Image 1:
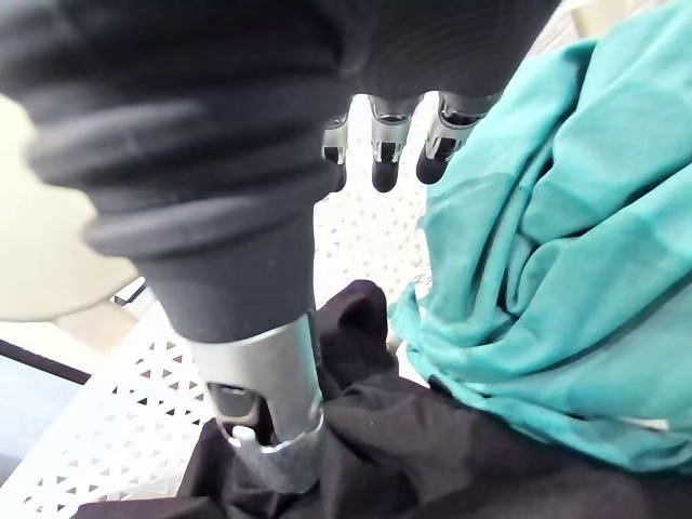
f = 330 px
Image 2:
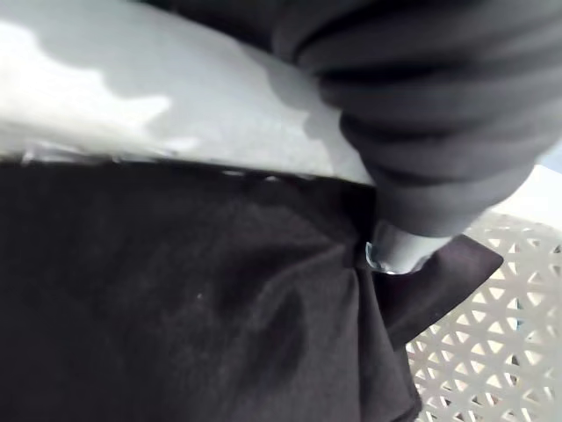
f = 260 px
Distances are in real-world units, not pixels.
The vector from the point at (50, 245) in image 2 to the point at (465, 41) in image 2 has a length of 0.096 metres.
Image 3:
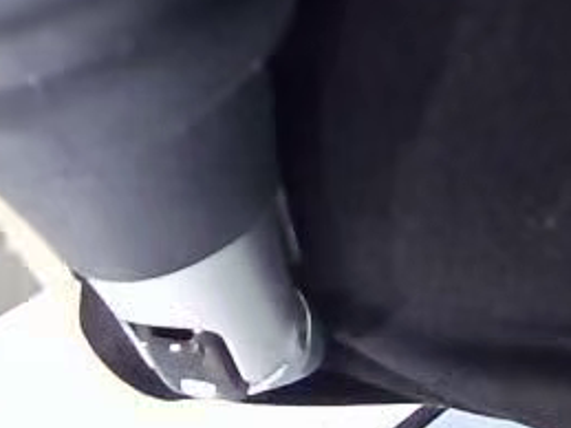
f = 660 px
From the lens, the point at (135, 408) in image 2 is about 0.065 metres away.
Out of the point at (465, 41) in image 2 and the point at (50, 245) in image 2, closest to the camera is the point at (465, 41) in image 2.
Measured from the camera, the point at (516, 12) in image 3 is 0.064 metres away.
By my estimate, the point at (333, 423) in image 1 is 0.098 metres from the camera.
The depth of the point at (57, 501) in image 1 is 0.132 metres.
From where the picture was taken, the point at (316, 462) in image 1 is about 0.082 metres away.
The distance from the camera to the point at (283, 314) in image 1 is 0.060 metres.
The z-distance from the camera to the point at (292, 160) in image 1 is 0.050 metres.
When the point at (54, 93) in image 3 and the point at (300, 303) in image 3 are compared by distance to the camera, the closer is the point at (54, 93) in image 3.
